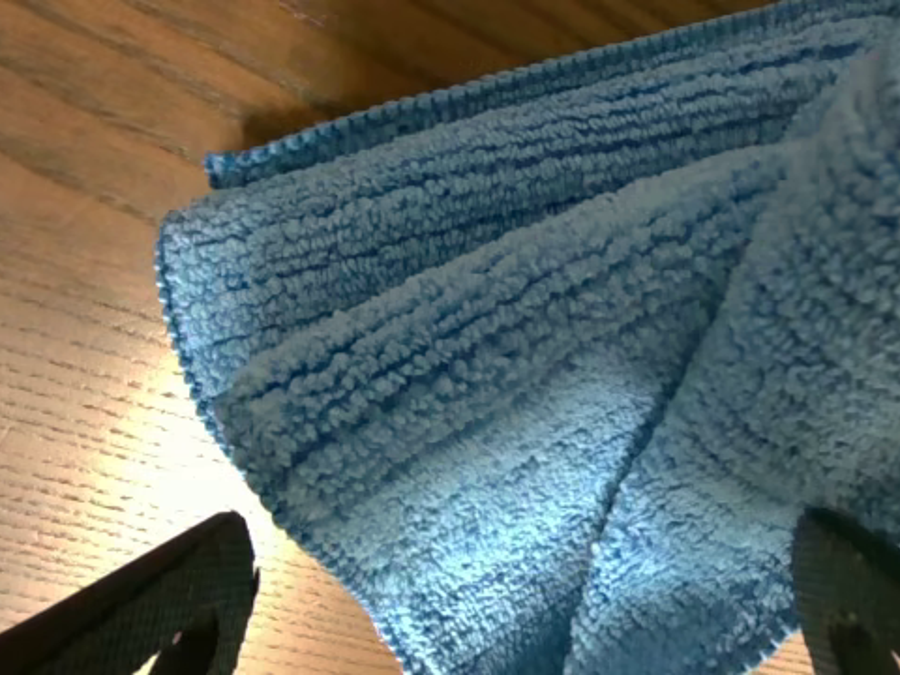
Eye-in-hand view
The planar move that aligns the end effector with the cloth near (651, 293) is 2.4 cm to the right and 3.4 cm up.
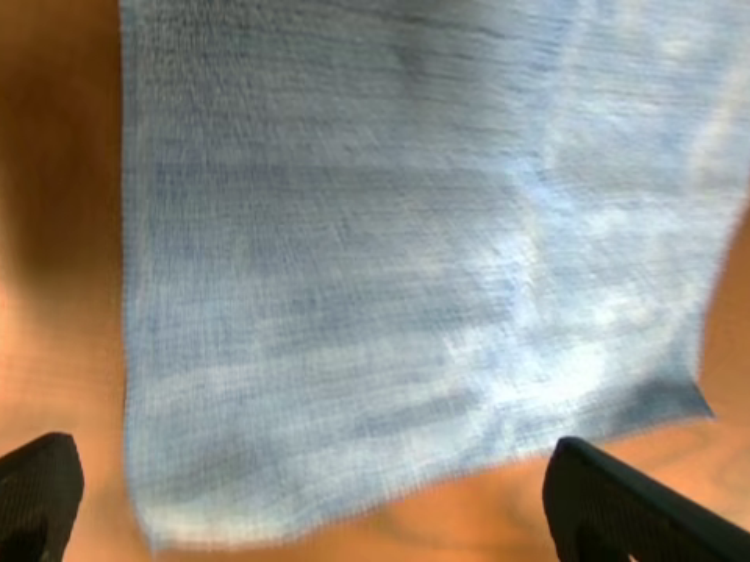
The planar move that aligns the end effector with the cloth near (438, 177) is 4.7 cm to the right and 2.6 cm up.
